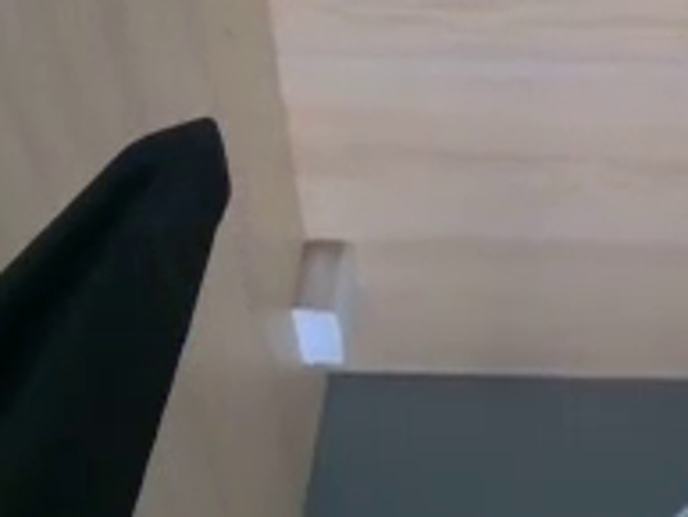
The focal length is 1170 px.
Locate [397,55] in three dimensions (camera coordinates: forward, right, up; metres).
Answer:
(1.005, 0.049, 0.166)

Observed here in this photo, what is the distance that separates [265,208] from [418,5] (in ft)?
0.676

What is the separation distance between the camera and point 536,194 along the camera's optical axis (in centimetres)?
111.2

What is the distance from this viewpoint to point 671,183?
42.59 inches

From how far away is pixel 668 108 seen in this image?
3.337 ft

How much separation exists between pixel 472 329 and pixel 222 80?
1.693ft

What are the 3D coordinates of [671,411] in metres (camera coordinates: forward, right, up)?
(1.275, 0.361, -0.174)

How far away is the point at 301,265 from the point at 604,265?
0.976ft

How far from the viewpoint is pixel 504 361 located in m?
1.308

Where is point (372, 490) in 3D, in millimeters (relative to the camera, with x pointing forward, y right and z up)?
(1262, 37, -242)

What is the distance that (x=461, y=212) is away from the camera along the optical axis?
3.736 feet

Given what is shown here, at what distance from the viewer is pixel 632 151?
105.9 centimetres

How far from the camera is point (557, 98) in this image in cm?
102.1

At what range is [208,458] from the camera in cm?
89.2

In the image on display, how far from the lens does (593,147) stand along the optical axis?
41.74 inches
